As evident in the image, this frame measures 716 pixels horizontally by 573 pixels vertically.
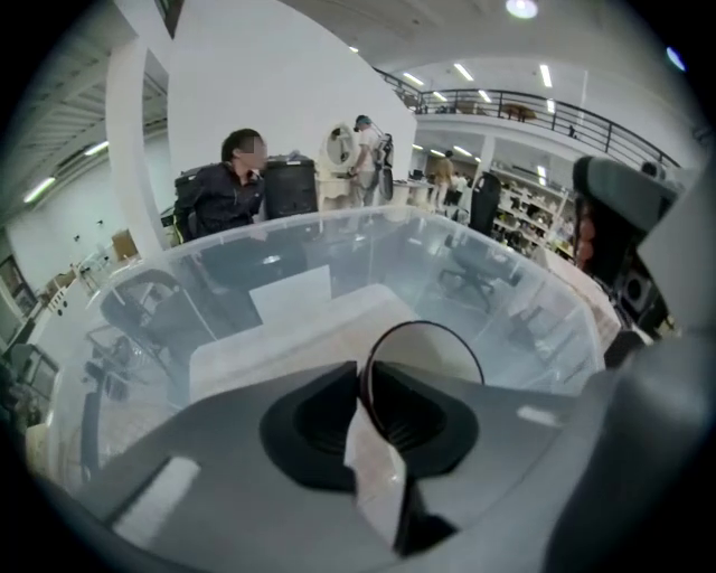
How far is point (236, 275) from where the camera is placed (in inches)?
9.28

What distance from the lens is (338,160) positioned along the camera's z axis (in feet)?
7.689

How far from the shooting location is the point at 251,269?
0.246 metres

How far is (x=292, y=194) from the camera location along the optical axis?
1548 mm

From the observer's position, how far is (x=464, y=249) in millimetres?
322

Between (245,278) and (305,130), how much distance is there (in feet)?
8.715

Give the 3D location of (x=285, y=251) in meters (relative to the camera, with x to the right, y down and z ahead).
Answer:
(-0.124, -0.048, 0.268)

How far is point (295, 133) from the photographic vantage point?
1776mm

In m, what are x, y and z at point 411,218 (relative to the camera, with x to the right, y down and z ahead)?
(0.126, -0.150, 0.389)

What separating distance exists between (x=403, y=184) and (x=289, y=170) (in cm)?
208.0

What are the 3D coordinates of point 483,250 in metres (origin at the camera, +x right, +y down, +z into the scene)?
(0.248, -0.059, 0.289)

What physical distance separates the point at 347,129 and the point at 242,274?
2943 mm

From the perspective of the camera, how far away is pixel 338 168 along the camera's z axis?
7.783 feet

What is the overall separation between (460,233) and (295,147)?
258.2cm

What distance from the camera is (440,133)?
424.3 cm

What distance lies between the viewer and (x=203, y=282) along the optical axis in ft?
0.674
